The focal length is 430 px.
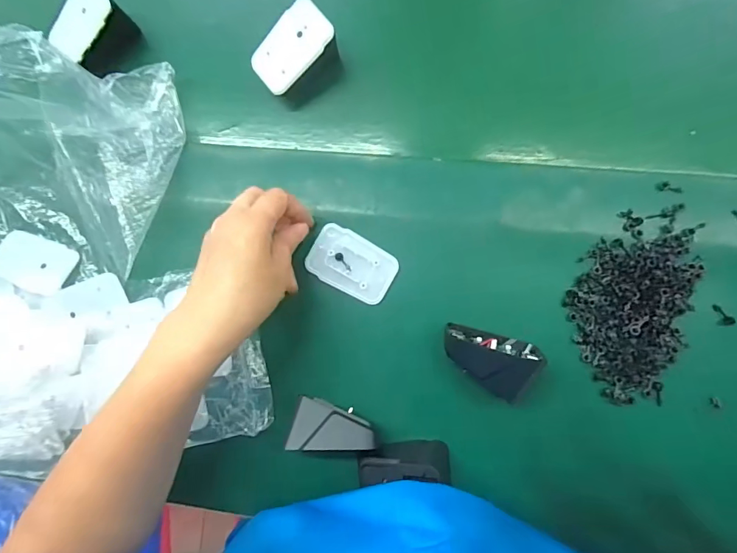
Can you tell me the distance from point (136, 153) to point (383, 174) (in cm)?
21.1

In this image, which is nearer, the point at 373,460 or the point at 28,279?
the point at 373,460

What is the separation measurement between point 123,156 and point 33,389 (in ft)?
0.646

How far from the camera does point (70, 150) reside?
0.360 meters

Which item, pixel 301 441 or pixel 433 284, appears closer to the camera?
pixel 301 441

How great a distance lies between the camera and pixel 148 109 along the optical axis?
0.361 metres

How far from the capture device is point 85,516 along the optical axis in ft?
0.864

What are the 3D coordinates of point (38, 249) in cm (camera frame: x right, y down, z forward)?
(-28.0, -2.3, 36.5)

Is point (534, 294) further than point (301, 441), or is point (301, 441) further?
point (534, 294)

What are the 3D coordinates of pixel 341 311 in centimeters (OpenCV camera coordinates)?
(-2.2, 2.8, 34.6)

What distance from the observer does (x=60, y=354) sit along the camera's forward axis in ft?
1.107

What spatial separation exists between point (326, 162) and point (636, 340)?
27.7cm

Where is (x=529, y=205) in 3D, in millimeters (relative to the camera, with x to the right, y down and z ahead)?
(128, -56, 340)

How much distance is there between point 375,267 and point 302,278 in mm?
59

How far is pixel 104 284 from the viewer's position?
361mm

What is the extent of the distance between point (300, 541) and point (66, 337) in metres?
0.251

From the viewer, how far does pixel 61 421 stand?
0.338 meters

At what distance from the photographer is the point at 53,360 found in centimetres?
33.5

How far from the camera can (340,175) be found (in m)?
0.357

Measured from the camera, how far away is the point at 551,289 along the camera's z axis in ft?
1.084

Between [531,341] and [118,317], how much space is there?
33.2cm
